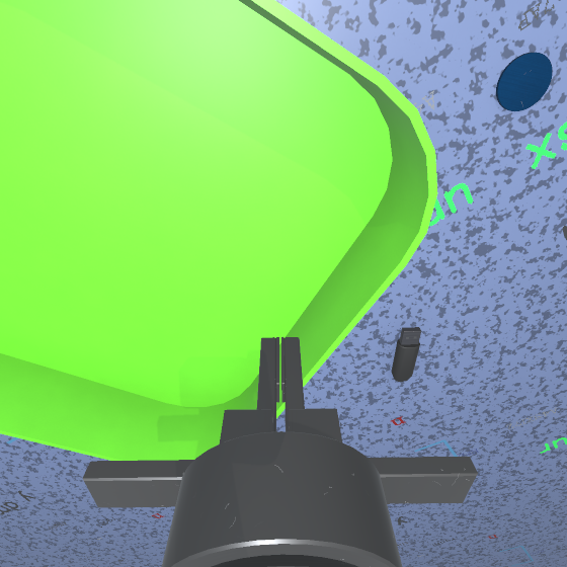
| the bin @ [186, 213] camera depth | 19.3 cm. |
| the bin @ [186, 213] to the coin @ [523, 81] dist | 17.4 cm. |
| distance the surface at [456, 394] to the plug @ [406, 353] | 7.9 cm. |
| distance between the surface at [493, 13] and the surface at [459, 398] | 25.6 cm. |
